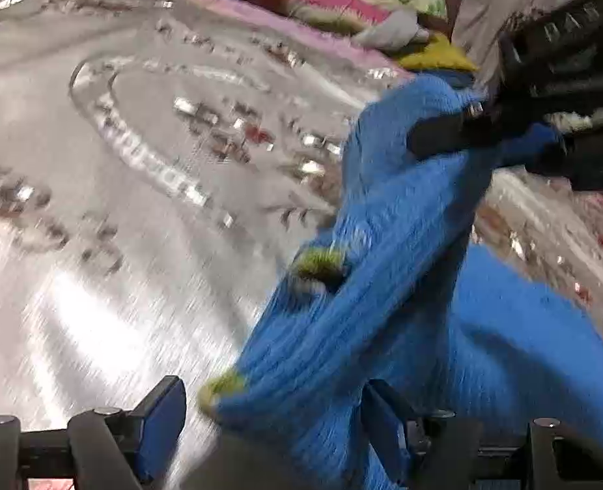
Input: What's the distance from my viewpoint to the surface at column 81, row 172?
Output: ~243 mm.
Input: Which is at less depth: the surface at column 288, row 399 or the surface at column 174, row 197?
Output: The surface at column 288, row 399.
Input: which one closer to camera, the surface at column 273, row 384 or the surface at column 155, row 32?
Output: The surface at column 273, row 384.
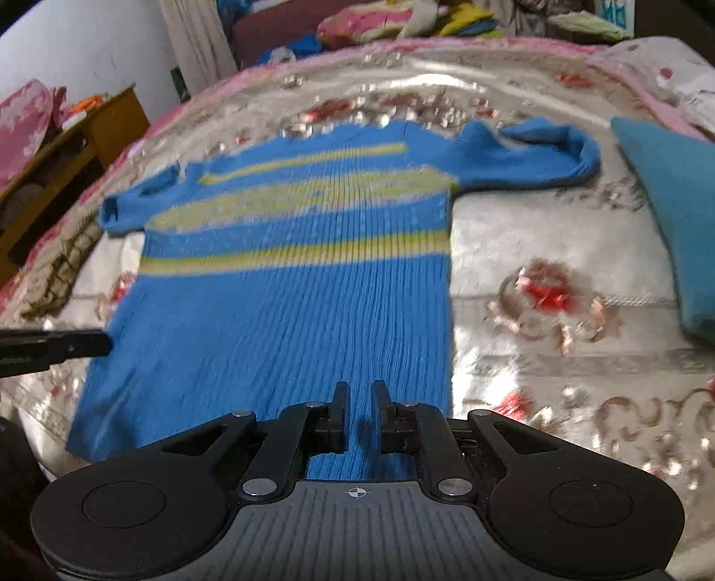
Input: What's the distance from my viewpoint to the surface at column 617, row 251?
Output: ~213 mm.
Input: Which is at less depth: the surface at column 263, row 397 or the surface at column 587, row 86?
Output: The surface at column 263, row 397.
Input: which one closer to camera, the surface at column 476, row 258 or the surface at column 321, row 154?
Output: The surface at column 476, row 258.
